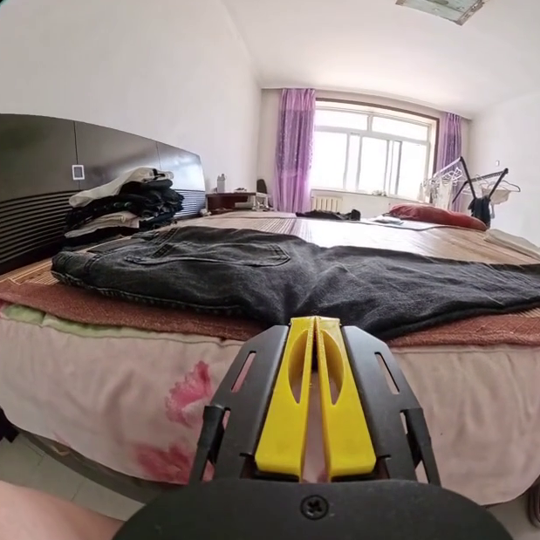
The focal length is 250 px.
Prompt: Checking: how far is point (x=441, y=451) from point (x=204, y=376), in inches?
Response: 12.2 inches

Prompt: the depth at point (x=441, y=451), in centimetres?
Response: 19.1 centimetres

